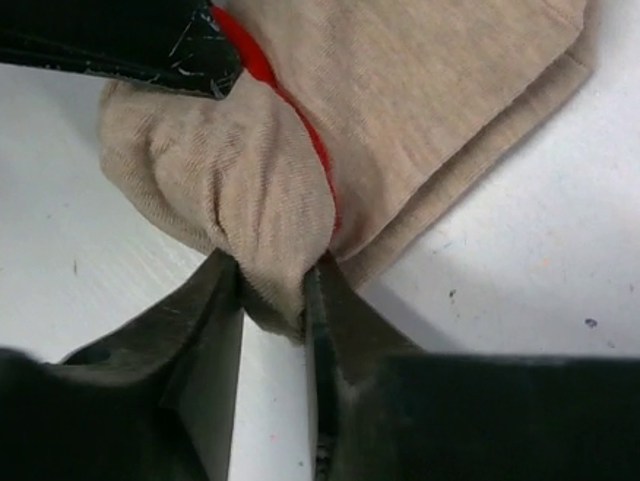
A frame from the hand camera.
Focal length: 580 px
Q1. Do I correct left or right to get aligned with the beige fabric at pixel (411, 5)?
A1. Right.

Q2. Suppose you drive the end effector forward by 0.06 m. Would you still come up short of the beige fabric? (Y/N)
A2. N.

